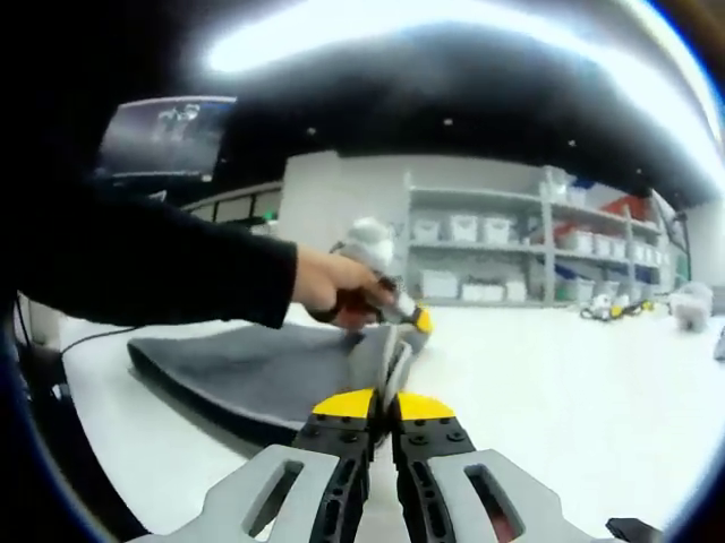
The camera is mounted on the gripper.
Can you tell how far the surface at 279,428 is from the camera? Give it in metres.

0.139 metres

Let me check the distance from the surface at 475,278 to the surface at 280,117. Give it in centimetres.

325.2 centimetres

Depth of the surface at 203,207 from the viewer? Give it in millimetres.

3933 millimetres

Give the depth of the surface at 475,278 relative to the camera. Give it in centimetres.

277.9 centimetres

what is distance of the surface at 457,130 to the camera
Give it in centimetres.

257.6 centimetres

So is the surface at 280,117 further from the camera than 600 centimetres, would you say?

no

